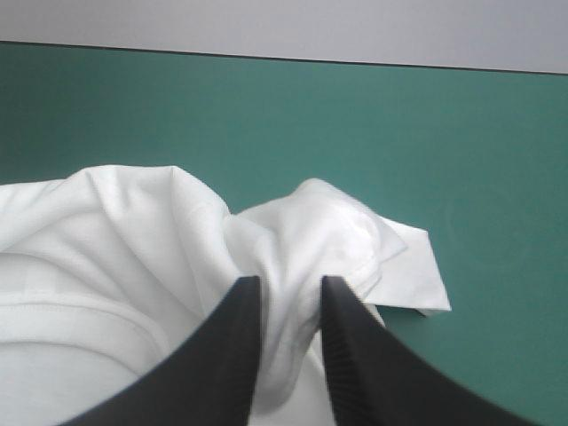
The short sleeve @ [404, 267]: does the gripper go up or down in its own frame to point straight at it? Down
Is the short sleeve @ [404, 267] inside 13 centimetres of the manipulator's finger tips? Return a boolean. False
